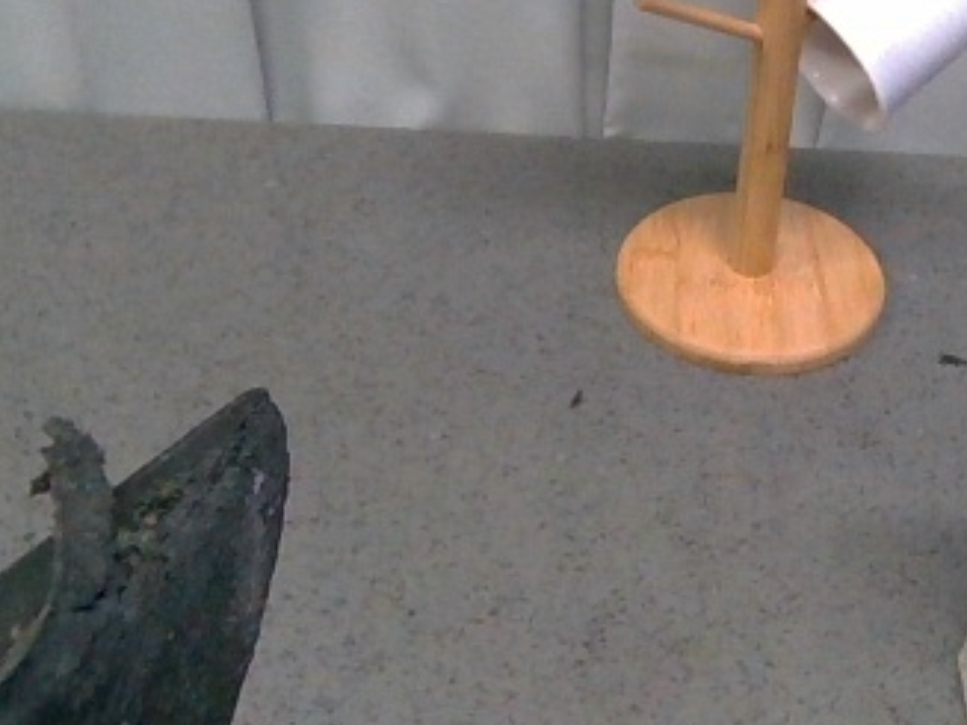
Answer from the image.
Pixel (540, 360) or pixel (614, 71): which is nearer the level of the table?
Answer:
pixel (540, 360)
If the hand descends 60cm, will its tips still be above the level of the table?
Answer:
no
